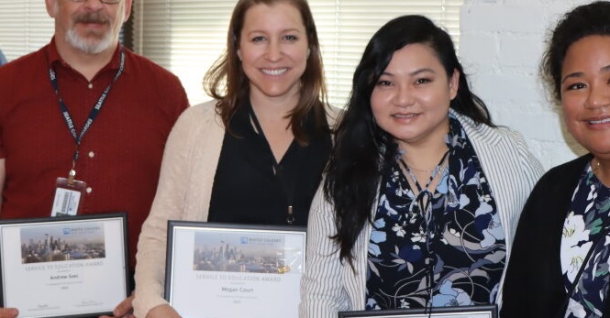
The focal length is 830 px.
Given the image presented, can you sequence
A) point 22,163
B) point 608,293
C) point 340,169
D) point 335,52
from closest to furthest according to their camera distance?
1. point 608,293
2. point 340,169
3. point 22,163
4. point 335,52

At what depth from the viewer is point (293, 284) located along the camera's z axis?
2245 mm

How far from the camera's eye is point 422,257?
205 centimetres

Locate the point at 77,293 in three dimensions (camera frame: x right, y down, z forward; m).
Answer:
(-0.67, 0.40, 2.43)

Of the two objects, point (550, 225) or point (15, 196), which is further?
point (15, 196)

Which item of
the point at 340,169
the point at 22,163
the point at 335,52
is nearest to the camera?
the point at 340,169

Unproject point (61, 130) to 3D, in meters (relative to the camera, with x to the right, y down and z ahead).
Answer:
(-0.75, -0.09, 2.54)

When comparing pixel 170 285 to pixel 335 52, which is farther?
pixel 335 52

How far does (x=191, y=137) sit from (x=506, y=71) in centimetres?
100

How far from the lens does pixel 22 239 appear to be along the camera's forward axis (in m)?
2.40

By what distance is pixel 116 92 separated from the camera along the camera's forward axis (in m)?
2.62

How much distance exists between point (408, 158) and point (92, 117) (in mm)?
1018

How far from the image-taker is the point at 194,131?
2.41m

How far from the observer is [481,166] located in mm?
2109

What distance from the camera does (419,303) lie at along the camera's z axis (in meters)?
2.05

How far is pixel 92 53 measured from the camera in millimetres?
2590

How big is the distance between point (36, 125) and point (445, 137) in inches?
49.1

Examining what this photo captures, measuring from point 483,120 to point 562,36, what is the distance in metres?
0.37

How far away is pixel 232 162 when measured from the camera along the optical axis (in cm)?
237

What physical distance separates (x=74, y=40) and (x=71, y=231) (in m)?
0.61

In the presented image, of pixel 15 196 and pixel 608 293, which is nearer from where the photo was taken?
pixel 608 293

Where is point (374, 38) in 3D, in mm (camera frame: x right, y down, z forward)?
(174, -304, 2105)

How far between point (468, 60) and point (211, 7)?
63.1 inches
